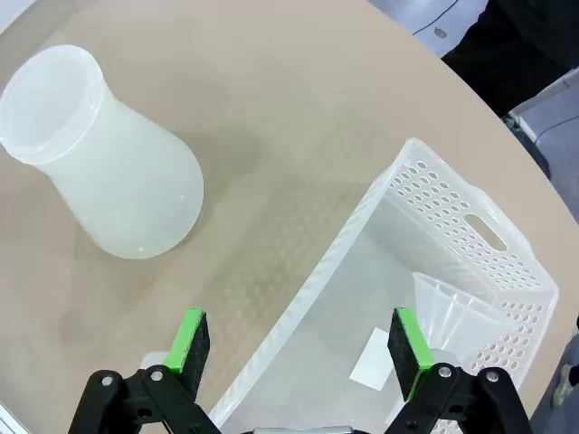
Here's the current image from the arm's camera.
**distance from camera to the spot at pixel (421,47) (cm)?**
32.6 cm

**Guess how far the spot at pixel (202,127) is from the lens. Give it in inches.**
10.5 in

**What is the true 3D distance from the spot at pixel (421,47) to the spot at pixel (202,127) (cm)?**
26.8 cm

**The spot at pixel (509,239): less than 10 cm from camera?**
No

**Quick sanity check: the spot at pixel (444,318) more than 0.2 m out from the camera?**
Yes

